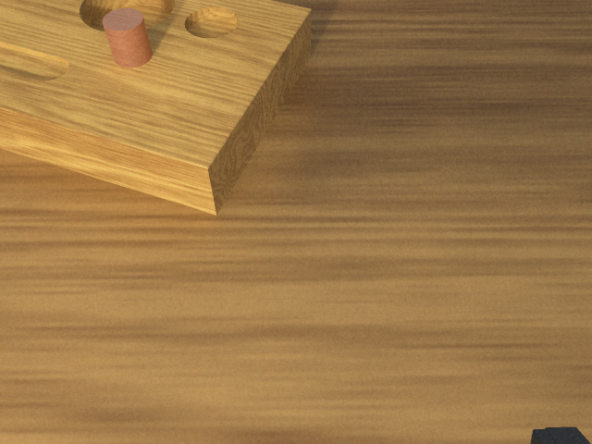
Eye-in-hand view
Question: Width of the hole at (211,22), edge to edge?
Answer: 28 millimetres

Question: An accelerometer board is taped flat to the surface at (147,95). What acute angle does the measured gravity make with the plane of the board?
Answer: 90 degrees

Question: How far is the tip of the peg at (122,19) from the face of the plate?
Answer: 20 millimetres

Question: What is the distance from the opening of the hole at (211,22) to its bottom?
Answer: 7 millimetres

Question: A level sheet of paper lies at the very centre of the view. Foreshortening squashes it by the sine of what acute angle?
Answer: 53 degrees

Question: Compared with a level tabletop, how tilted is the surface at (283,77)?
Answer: 90 degrees

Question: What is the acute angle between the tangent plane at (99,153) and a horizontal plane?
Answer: 90 degrees

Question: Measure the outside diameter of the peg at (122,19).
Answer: 19 millimetres

